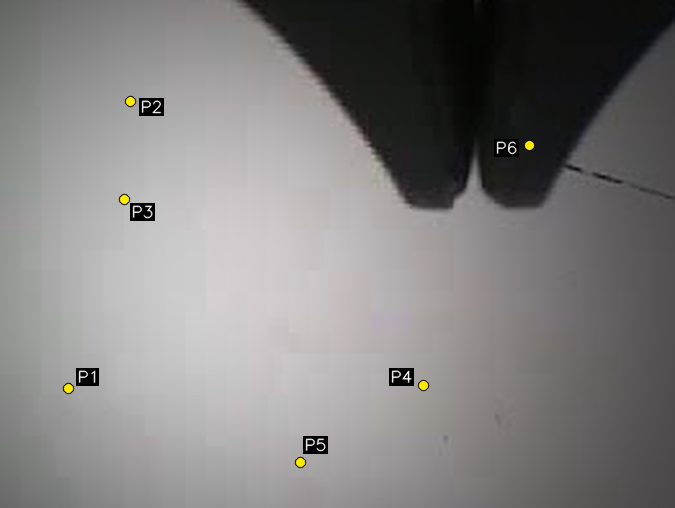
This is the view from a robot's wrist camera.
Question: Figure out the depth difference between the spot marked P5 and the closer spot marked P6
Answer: ~37.4 cm

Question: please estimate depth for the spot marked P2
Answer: ~37.6 cm

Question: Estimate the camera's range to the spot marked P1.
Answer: ~50.3 cm

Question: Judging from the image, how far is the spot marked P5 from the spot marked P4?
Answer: ~8.2 cm

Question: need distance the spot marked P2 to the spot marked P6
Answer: ~28.6 cm

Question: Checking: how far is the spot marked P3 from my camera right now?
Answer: ~40.7 cm

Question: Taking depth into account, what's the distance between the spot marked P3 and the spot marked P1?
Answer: ~12.4 cm

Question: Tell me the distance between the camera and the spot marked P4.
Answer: ~41.5 cm

